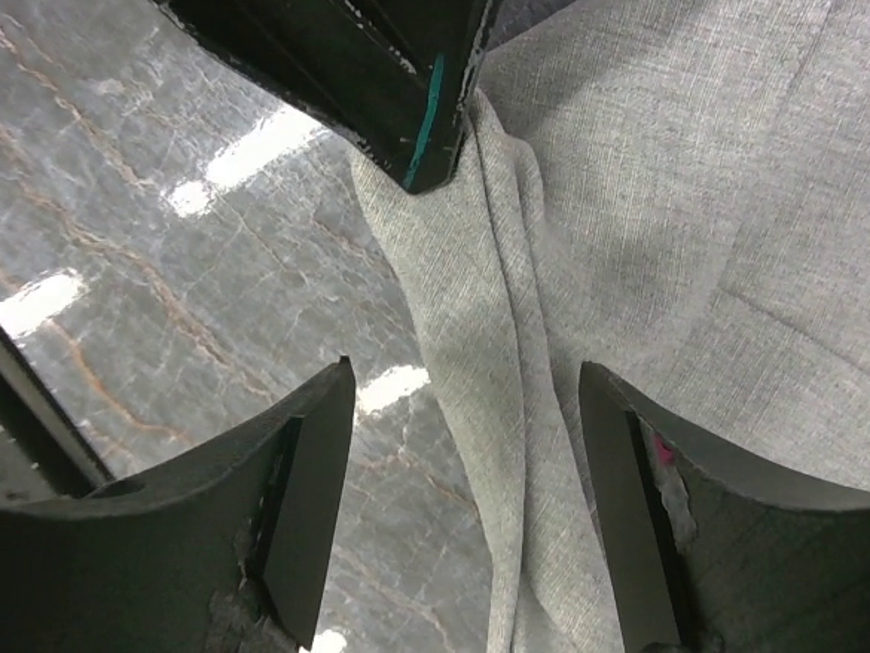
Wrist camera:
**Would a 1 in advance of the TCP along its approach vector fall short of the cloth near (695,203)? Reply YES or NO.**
YES

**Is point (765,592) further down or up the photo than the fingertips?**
down

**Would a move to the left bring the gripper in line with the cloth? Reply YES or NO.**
NO

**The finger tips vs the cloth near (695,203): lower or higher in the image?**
lower

